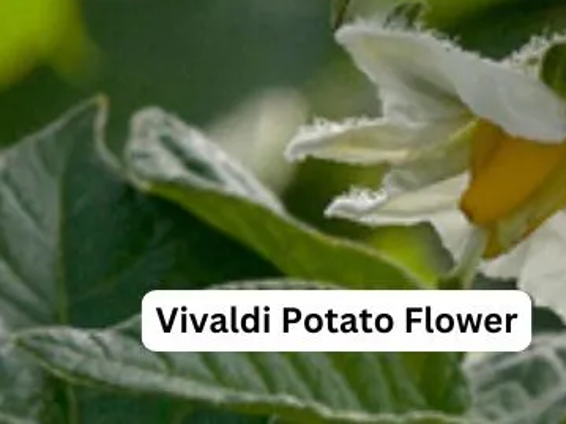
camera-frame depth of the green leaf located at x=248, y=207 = 20 cm
